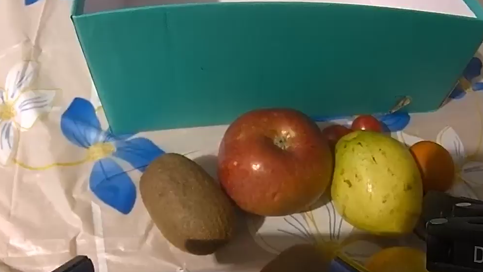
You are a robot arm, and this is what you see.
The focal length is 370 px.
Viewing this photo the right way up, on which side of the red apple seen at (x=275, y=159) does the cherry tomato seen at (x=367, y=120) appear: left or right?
Right
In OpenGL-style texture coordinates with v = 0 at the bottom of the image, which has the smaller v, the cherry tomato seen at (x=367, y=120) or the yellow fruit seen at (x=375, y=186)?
The yellow fruit
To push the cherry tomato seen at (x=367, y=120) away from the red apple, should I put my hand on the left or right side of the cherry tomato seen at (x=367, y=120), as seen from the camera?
Left
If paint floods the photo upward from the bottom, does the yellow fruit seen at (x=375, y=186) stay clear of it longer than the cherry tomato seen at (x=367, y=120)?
No
